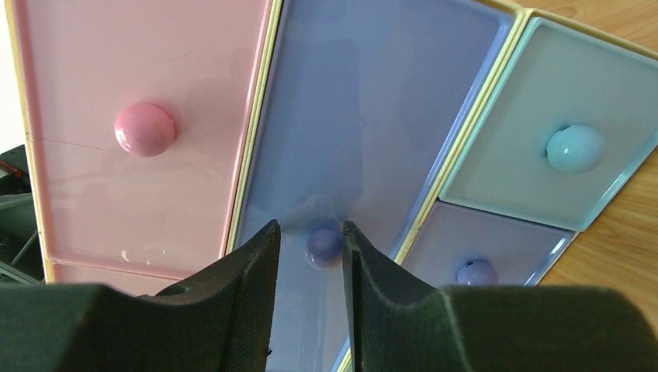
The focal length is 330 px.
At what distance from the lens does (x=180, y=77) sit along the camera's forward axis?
0.116 m

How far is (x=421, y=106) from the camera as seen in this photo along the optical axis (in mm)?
127

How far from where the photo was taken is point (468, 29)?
114mm

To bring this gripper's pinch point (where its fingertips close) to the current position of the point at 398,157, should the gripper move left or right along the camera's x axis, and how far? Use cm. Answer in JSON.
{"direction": "right", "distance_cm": 3.6}

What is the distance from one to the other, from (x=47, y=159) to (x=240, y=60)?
0.087 meters

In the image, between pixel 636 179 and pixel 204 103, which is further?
pixel 636 179

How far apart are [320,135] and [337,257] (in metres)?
0.058

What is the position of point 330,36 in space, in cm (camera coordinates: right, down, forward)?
(0.2, -5.0, 11.3)

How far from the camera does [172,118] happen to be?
123 millimetres

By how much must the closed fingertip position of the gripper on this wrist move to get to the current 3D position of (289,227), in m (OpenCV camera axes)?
(-0.011, 0.000, 0.004)

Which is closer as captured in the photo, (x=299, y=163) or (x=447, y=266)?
(x=299, y=163)

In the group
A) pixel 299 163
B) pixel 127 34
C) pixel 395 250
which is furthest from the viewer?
pixel 395 250

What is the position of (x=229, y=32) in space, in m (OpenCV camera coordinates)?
(-0.032, -0.050, 0.110)

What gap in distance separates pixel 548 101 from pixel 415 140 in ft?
0.166

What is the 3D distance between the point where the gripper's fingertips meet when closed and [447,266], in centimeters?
7.3

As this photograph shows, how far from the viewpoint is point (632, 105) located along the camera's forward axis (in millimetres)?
125

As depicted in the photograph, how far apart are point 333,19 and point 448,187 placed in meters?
0.080

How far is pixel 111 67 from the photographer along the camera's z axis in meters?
0.114

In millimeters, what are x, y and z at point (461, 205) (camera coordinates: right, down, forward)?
(60, 10, 149)

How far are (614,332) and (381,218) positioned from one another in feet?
0.399

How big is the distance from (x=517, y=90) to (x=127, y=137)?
0.141m

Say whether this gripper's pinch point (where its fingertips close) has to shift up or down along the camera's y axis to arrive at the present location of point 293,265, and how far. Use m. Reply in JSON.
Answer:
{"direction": "down", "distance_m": 0.021}

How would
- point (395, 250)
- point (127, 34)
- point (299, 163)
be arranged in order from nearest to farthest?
point (127, 34)
point (299, 163)
point (395, 250)

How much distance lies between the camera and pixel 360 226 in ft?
0.506

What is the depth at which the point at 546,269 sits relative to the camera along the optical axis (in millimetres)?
170

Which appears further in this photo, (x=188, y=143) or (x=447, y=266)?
(x=447, y=266)

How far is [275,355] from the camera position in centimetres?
20.1
